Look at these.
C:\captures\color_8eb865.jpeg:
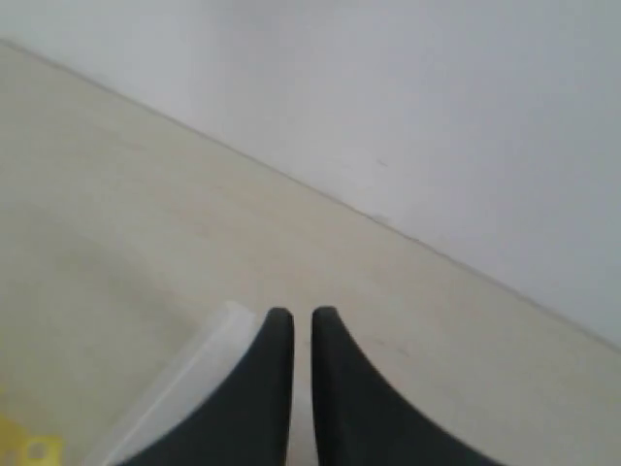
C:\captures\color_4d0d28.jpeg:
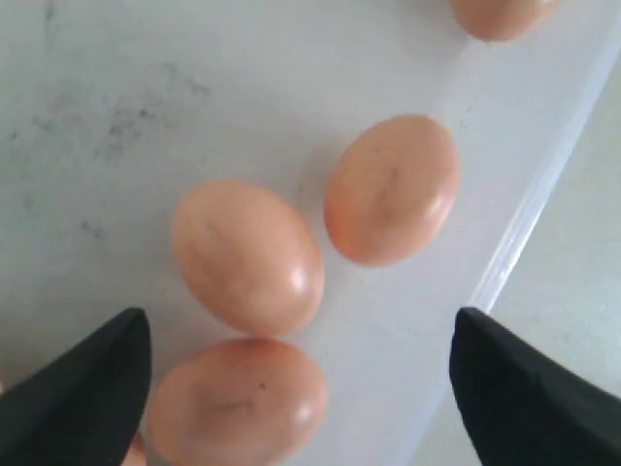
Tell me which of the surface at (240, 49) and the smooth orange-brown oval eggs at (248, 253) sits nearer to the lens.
the smooth orange-brown oval eggs at (248, 253)

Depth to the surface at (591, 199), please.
approximately 22.5 centimetres

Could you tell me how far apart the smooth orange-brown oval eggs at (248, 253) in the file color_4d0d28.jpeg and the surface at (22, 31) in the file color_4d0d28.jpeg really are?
approximately 10.8 centimetres

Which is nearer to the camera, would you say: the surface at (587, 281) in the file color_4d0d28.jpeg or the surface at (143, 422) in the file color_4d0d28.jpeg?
the surface at (143, 422) in the file color_4d0d28.jpeg

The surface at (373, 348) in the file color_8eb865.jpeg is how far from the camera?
approximately 37.1 centimetres

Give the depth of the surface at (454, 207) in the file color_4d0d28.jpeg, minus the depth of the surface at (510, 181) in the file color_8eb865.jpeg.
-14.9 centimetres

